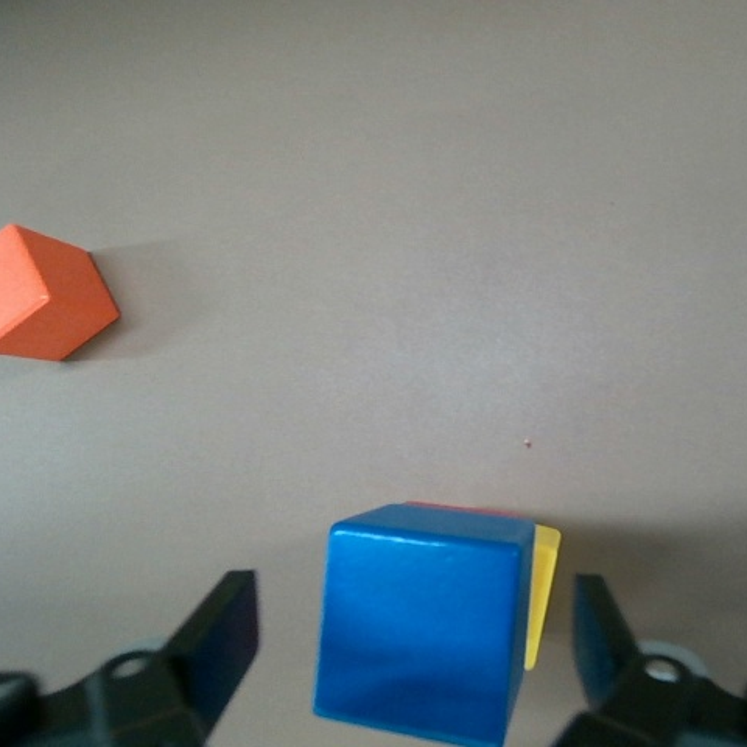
Distance from the claw tips to the blue block seen at column 422, row 631 is estimated at 1.2 centimeters.
